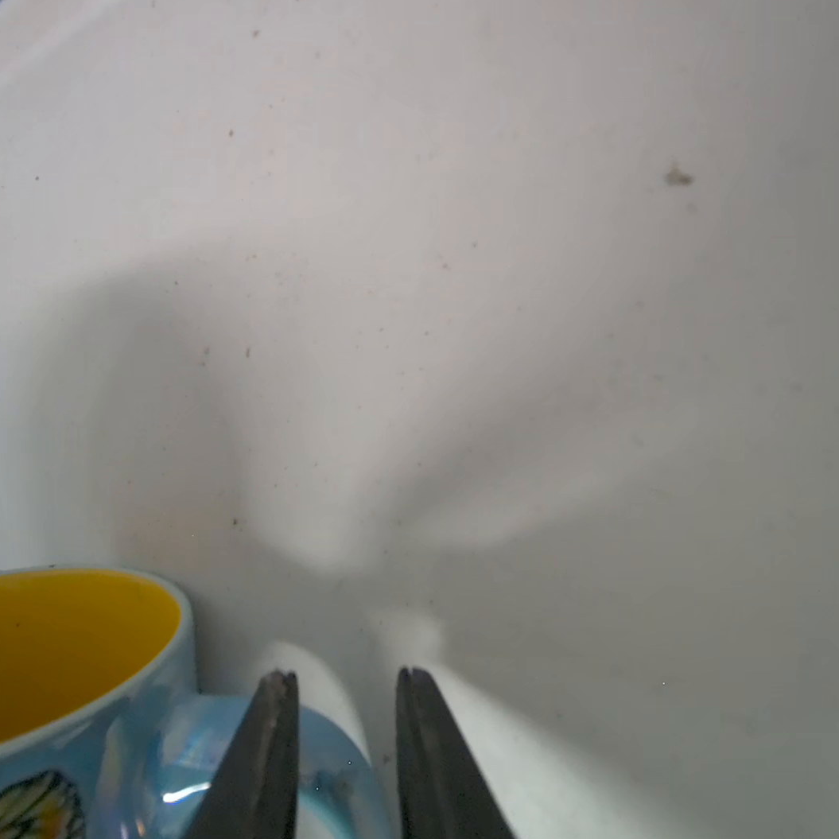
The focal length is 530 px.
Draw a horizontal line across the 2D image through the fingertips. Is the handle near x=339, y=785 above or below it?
below
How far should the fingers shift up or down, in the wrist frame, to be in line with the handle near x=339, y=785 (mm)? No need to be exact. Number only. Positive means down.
20
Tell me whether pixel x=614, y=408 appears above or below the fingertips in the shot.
above
